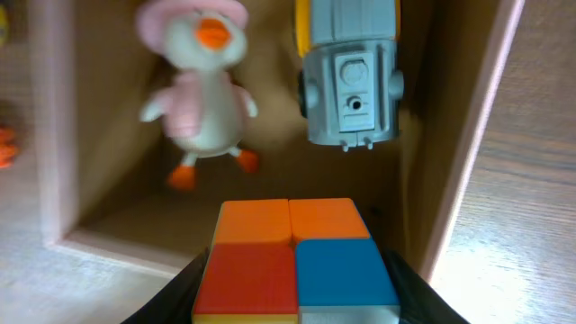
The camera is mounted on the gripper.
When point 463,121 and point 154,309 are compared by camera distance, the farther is point 463,121.
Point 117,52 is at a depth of 168 millimeters.
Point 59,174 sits 145 millimeters from the camera.
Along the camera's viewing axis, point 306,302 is 65 millimeters out.
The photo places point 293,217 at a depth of 95 millimeters.
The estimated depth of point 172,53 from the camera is 172 millimeters.
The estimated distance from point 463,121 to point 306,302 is 95 millimeters.
